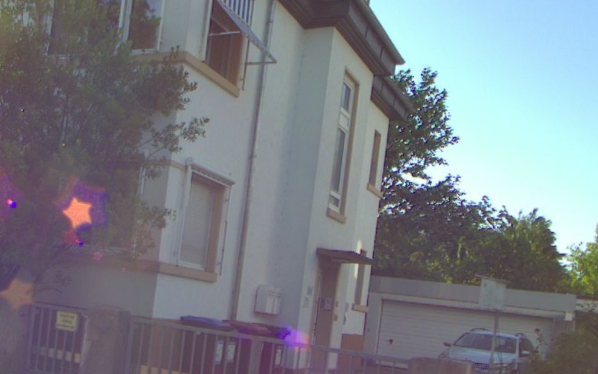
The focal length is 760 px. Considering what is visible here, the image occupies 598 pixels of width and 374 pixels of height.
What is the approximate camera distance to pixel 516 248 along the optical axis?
34371 millimetres

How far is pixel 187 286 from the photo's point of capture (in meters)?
11.8

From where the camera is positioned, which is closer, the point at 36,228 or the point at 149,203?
the point at 36,228

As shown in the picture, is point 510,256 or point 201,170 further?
point 510,256

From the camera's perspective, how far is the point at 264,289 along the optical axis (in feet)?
46.7

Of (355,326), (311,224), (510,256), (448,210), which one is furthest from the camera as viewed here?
(510,256)

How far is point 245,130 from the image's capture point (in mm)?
13446

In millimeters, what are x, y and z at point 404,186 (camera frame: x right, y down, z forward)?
(3988, 32, 31410)

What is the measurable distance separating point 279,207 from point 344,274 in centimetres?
295

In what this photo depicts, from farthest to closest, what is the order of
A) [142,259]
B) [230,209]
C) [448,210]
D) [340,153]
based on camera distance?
[448,210]
[340,153]
[230,209]
[142,259]

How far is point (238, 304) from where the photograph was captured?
13.3 meters

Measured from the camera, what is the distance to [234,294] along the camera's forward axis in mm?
13304

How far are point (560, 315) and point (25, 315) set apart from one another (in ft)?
61.2

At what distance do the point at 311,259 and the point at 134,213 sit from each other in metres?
5.31

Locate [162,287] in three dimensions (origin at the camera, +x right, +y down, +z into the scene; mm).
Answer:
(-1998, 1406, 11083)

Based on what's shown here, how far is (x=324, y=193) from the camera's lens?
51.1 feet

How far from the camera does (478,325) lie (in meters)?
24.4

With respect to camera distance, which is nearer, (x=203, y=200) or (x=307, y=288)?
(x=203, y=200)

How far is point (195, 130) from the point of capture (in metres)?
9.66

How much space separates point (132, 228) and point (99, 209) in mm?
2484

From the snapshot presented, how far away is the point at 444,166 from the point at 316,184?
17.8m

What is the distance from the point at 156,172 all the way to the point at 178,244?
6.01 ft

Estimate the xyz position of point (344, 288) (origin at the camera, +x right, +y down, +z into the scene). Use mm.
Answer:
(958, 2146, 17150)
